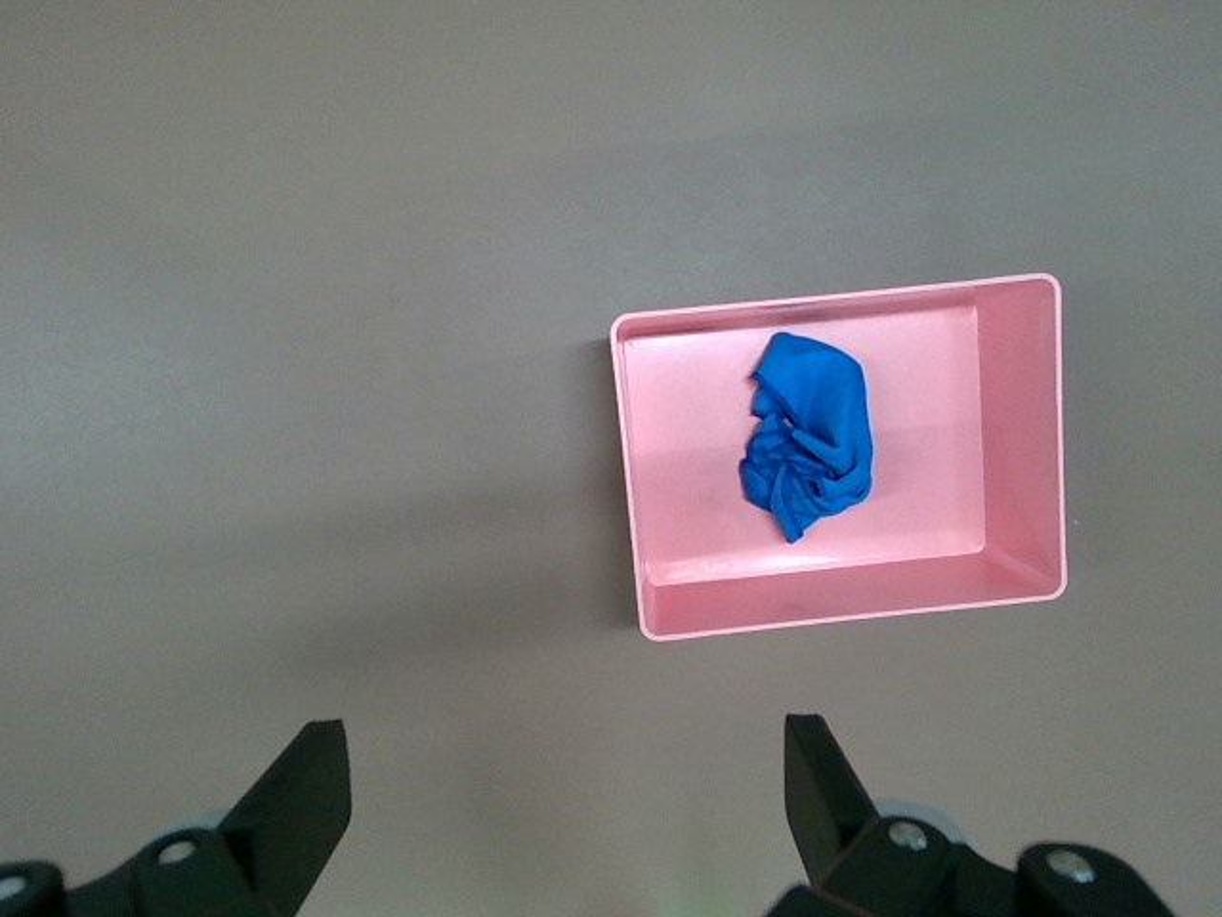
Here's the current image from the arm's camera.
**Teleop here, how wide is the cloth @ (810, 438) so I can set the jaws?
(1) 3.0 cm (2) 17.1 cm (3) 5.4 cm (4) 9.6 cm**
4

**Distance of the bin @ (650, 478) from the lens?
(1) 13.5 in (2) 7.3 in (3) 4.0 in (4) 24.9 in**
4

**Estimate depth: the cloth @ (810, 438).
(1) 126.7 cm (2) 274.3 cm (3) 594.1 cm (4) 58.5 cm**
4

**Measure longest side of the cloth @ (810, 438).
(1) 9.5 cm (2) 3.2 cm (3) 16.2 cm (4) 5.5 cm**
3

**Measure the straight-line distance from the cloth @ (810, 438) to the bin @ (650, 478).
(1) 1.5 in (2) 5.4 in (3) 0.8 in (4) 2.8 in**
2

